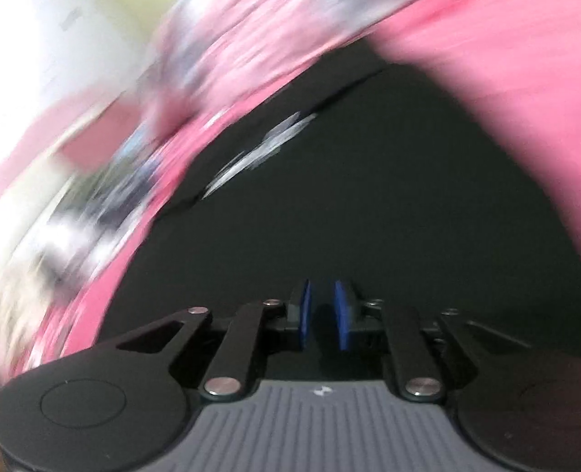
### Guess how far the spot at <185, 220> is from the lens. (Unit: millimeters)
438 mm

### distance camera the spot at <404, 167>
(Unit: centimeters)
19.8 cm

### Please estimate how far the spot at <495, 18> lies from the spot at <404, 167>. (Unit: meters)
0.236 m

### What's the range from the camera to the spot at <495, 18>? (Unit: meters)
0.251 m

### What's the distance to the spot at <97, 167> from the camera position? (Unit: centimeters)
133.8 cm

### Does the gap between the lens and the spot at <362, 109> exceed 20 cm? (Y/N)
Y

